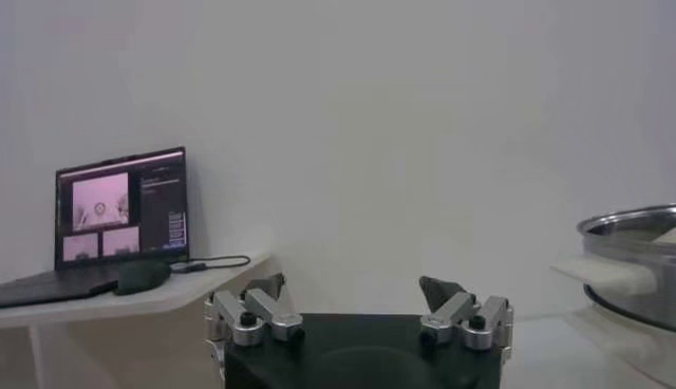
Input: Is the laptop at x=121, y=207 less than 0.5 m away from where the picture was taken?
1. No 2. Yes
Output: 1. No
Input: depth of the spot at x=62, y=159
1. 1.340 m 2. 0.918 m 3. 2.852 m 4. 1.955 m
Output: 2. 0.918 m
Input: How far is the spot at x=160, y=158 from me, looking through this camera?
1. 0.814 m 2. 1.700 m 3. 1.176 m
Output: 1. 0.814 m
Input: Is the spot at x=420, y=129 less than 0.6 m out from the lens?
1. No 2. Yes
Output: 1. No
Input: Please determine how far apart the laptop at x=121, y=207 and the spot at x=634, y=147 are.
1. 0.412 m 2. 1.767 m 3. 1.088 m 4. 0.669 m
Output: 3. 1.088 m
